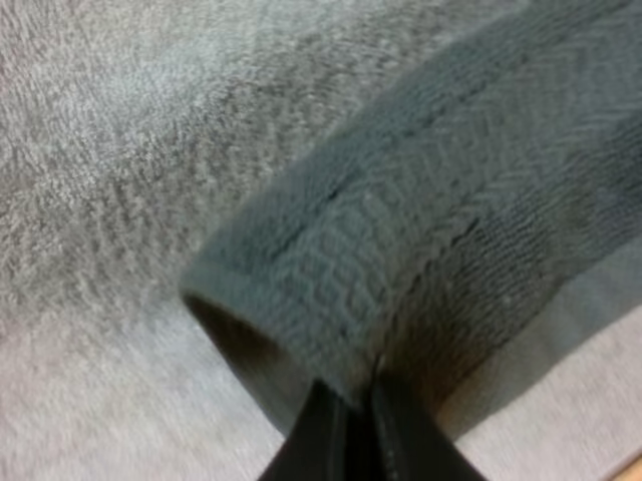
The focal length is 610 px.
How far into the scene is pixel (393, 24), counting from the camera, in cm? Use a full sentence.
From the lens, pixel (393, 24) is about 23.2cm away.
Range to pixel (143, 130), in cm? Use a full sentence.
Measured from the camera, pixel (143, 130) is 22.0cm away.
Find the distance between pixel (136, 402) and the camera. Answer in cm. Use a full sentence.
Pixel (136, 402) sits 24.2cm from the camera.
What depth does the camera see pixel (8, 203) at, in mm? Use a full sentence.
Pixel (8, 203) lies at roughly 216mm from the camera.
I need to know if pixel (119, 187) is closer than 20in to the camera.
yes
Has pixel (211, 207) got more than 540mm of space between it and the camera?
no
